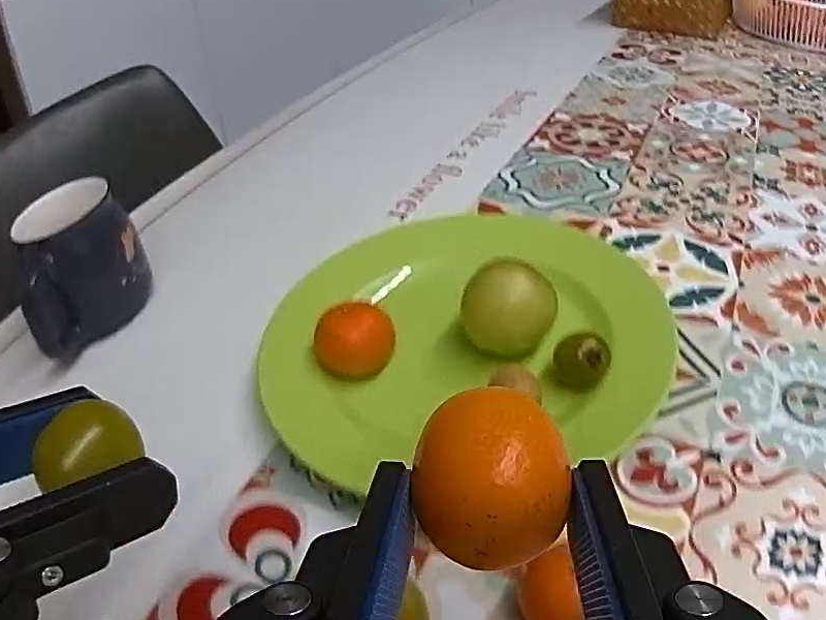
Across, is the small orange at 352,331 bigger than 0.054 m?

No.

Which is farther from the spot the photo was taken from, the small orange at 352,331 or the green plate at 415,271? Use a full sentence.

When the small orange at 352,331 and the green plate at 415,271 are compared by camera distance, the farther is the green plate.

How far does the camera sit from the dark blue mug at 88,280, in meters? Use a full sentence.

In this image, the depth of the dark blue mug at 88,280 is roughly 0.348 m.

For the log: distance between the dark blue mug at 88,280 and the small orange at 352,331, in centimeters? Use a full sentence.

Between the dark blue mug at 88,280 and the small orange at 352,331, the distance is 19.3 cm.

